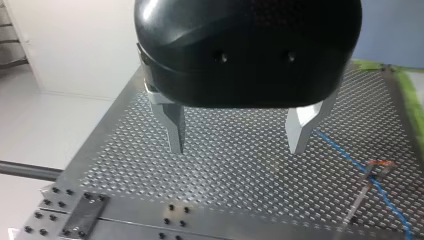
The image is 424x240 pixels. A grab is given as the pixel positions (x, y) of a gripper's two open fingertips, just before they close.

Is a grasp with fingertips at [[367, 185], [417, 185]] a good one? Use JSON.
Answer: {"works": false, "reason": "slips"}

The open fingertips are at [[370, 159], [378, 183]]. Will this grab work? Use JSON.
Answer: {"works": true}

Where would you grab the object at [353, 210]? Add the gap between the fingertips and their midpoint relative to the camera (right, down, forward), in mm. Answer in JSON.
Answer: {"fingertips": [[350, 164], [401, 177]], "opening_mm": 76, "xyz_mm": [258, 67, 491]}

